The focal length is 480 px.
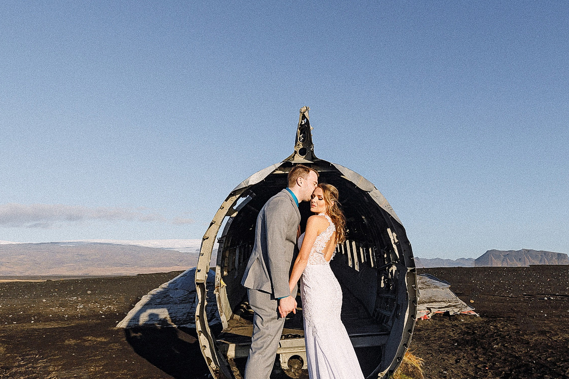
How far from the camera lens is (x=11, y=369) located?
738cm

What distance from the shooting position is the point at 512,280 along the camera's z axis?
17375 millimetres

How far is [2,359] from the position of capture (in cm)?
799

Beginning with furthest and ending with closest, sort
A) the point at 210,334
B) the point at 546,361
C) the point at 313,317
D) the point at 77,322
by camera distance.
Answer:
the point at 77,322 → the point at 546,361 → the point at 210,334 → the point at 313,317

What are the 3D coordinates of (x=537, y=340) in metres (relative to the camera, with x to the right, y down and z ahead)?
(4.47, 2.69, 8.05)

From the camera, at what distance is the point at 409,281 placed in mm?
5112

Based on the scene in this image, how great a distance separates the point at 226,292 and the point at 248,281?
4538mm

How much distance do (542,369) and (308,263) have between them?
14.4 ft

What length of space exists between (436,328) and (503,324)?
1.57 m

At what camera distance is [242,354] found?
19.7ft

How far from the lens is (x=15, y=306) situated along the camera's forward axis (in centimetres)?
1432

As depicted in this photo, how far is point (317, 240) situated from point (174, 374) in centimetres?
369

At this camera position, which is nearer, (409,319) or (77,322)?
(409,319)

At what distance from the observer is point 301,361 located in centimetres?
720

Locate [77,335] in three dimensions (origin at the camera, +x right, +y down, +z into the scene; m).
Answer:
(-3.88, 2.81, 9.72)

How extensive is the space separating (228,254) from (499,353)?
5032mm

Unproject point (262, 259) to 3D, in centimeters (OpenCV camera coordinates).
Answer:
(-17, 63, 435)

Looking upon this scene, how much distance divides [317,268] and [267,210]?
2.24ft

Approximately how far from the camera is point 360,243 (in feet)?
31.4

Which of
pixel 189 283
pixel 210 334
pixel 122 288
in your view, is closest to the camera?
pixel 210 334

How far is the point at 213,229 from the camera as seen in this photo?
5250mm

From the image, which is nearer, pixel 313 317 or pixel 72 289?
pixel 313 317
